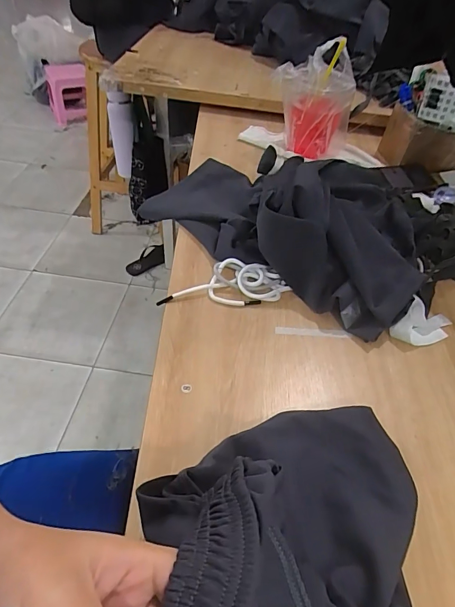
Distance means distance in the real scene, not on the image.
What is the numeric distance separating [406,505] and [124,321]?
4.159 ft

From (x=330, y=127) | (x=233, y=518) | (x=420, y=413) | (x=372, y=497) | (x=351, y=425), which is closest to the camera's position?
(x=233, y=518)

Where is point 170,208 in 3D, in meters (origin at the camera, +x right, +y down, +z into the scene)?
(-0.095, -0.158, 0.661)

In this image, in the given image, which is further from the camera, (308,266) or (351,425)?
(308,266)

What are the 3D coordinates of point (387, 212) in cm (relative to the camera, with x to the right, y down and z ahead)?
(23.3, -13.2, 57.0)

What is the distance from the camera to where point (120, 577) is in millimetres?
191

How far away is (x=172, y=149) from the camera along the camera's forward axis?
1.306 meters

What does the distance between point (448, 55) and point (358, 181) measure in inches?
10.45

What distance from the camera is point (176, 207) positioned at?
2.191ft

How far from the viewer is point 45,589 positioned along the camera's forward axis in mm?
166

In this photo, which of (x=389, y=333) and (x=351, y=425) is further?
(x=389, y=333)

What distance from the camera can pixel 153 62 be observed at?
3.322 ft

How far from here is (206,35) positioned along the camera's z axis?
119.6cm

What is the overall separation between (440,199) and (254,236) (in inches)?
15.02

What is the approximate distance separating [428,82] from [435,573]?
77.9 cm

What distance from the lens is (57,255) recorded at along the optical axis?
1669 mm

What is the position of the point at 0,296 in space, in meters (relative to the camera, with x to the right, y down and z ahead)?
(-0.882, -0.026, 1.536)

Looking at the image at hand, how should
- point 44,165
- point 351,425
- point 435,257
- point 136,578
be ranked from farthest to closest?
point 44,165 > point 435,257 > point 351,425 > point 136,578

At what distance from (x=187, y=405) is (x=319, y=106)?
0.587 metres

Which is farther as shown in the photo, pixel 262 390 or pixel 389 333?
pixel 389 333

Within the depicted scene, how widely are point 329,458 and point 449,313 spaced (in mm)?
295

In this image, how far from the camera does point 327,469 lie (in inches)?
14.22

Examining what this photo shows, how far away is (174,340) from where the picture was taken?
1.567 ft
